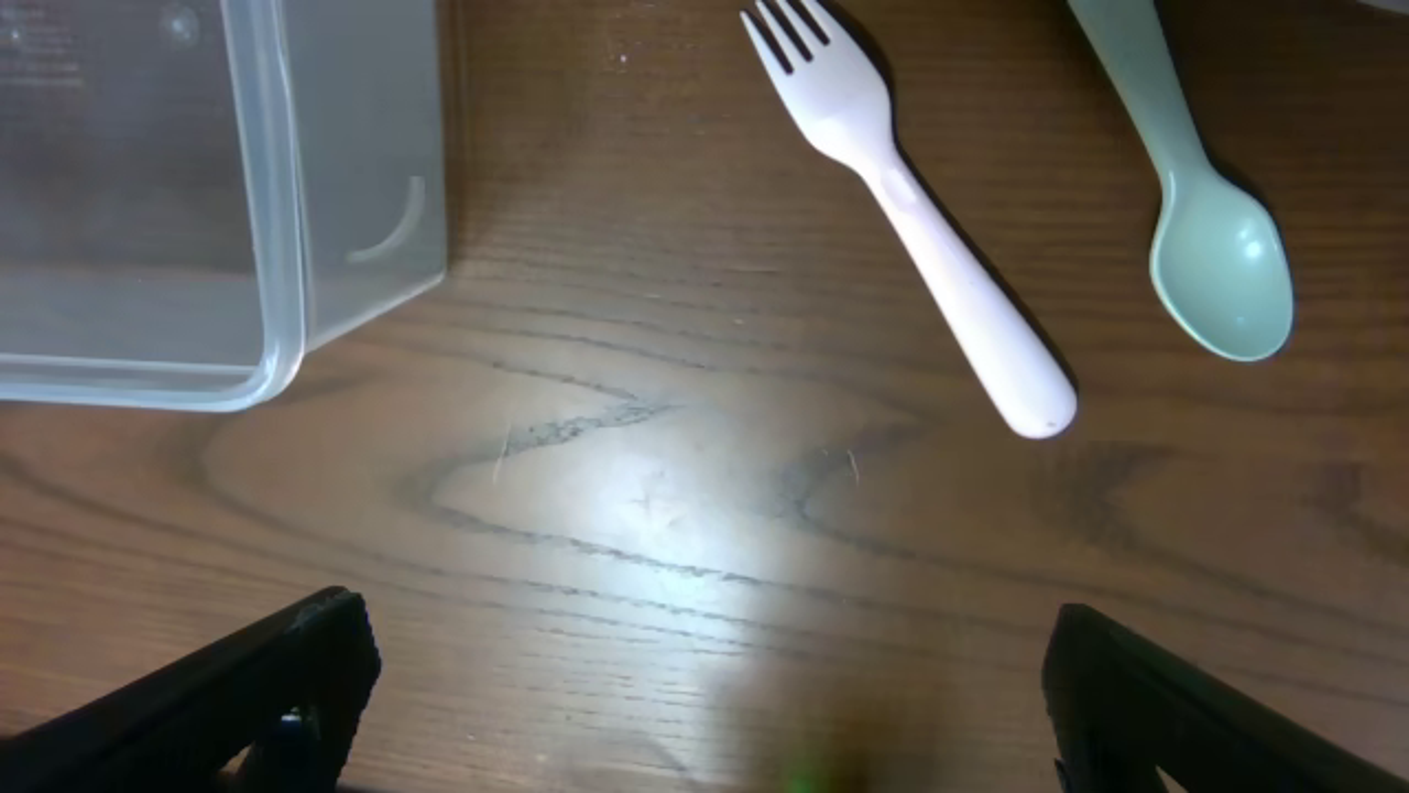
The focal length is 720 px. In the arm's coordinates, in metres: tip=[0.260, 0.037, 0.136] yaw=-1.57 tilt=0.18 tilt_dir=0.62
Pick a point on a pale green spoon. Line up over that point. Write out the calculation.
Pale green spoon: pixel (1200, 210)
Spot straight below the gripper: (747, 373)
Error right in the picture ~ 0.126 m
Error up in the picture ~ 0.055 m
Picture right, in the arm's axes = (cos(yaw), sin(yaw)) = (cos(-1.57), sin(-1.57)) = (0.001, -1.000)
Picture up, in the arm's axes = (-sin(yaw), cos(yaw)) = (1.000, 0.001)
Move = error right * picture right + error up * picture up = 0.126 * (0.001, -1.000) + 0.055 * (1.000, 0.001) = (0.055, -0.126) m
New position = tip + move = (0.260, 0.037) + (0.055, -0.126) = (0.315, -0.089) m
Length of the move = sqrt(0.055**2 + (-0.126)**2) = 0.137 m
Lined up before moving (within 0.02 m)? 0.137 >= 0.02, so no
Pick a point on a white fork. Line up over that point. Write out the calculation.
White fork: pixel (914, 210)
Spot straight below the gripper: (747, 373)
Error right in the picture ~ 0.049 m
Error up in the picture ~ 0.053 m
Picture right, in the arm's axes = (cos(yaw), sin(yaw)) = (cos(-1.57), sin(-1.57)) = (0.001, -1.000)
Picture up, in the arm's axes = (-sin(yaw), cos(yaw)) = (1.000, 0.001)
Move = error right * picture right + error up * picture up = 0.049 * (0.001, -1.000) + 0.053 * (1.000, 0.001) = (0.053, -0.049) m
New position = tip + move = (0.260, 0.037) + (0.053, -0.049) = (0.313, -0.012) m
Length of the move = sqrt(0.053**2 + (-0.049)**2) = 0.072 m
Lined up before moving (within 0.02 m)? 0.072 >= 0.02, so no
